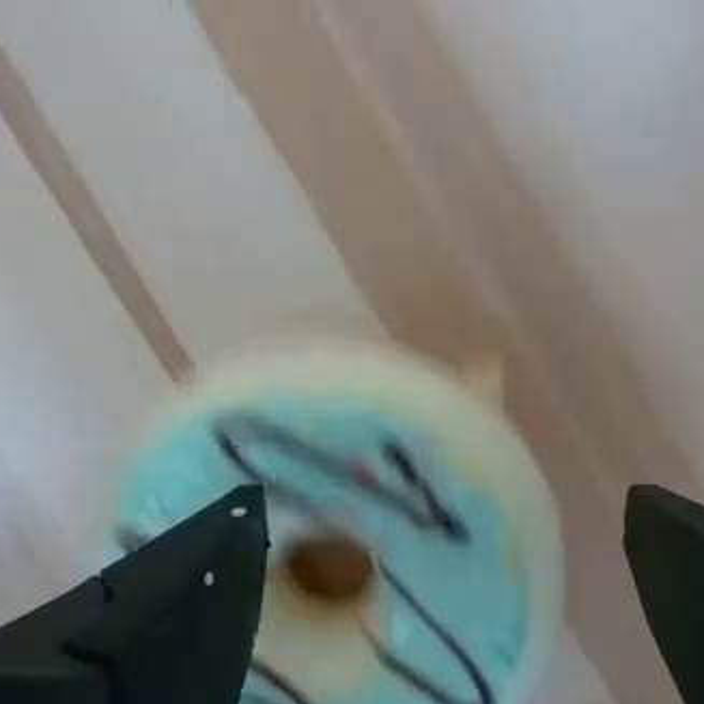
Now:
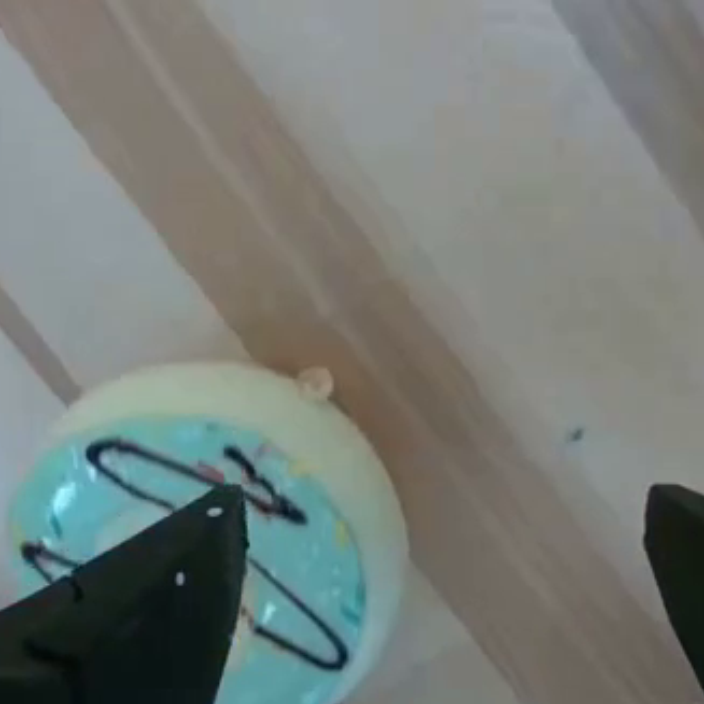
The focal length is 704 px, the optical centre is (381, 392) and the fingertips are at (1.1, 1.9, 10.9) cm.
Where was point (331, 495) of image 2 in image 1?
[506, 513]
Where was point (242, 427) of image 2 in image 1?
[409, 418]
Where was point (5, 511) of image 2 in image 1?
[99, 488]
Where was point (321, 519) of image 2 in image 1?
[489, 541]
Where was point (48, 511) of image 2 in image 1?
[154, 492]
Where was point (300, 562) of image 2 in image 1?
[453, 588]
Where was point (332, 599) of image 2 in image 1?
[486, 635]
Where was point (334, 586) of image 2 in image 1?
[490, 620]
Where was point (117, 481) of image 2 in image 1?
[248, 466]
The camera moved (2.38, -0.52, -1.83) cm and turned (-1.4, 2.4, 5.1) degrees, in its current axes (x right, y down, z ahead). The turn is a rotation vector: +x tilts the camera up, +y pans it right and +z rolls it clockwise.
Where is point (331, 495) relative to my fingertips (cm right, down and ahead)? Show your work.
Match in image 1: (506, 513)
Lens distortion: small
With the camera's turn undone = (506, 513) rotated by (1.4, -2.4, -5.1) degrees = (485, 484)
Shift in x = 485 - 331 = 154 px
Pixels from centre = 485 - 381 = 104 px
Depth = (focal length * move right - pixels from centre * move ahead) / shift = (704 * 2.38 - 104 * (-1.83)) / 154 = (1675.52 - (-190.32)) / 154 = 1865.84 / 154 = 12.1 cm
Right of the camera = (x - centre x) * depth / focal length = (331 - 381) * 12.1 / 704 = -0.9 cm
Down from the camera = (y - centre y) * depth / focal length = (495 - 392) * 12.1 / 704 = 1.8 cm
From the fingertips = (right, down, depth) - fingertips = (-0.9, 1.8, 12.1) - (1.1, 1.9, 10.9) = (-2.0, -0.1, 1.2) cm
Would the fingertips close on that exact spot? maybe
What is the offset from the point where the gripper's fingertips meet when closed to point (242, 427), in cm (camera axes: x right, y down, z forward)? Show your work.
Match in image 1: (409, 418)
Lens distortion: small
With the camera's turn undone = (409, 418) rotated by (1.4, -2.4, -5.1) degrees = (381, 400)
Shift in x = 381 - 242 = 139 px
Pixels from centre = 381 - 381 = 0 px
Depth = (focal length * move right - pixels from centre * move ahead) / shift = (704 * 2.38 - 0 * (-1.83)) / 139 = (1675.52 - 0) / 139 = 1675.52 / 139 = 12.1 cm
Right of the camera = (x - centre x) * depth / focal length = (242 - 381) * 12.1 / 704 = -2.4 cm
Down from the camera = (y - centre y) * depth / focal length = (427 - 392) * 12.1 / 704 = 0.6 cm
From the fingertips = (right, down, depth) - fingertips = (-2.4, 0.6, 12.1) - (1.1, 1.9, 10.9) = (-3.5, -1.3, 1.2) cm
Would the fingertips close on that exact spot? no
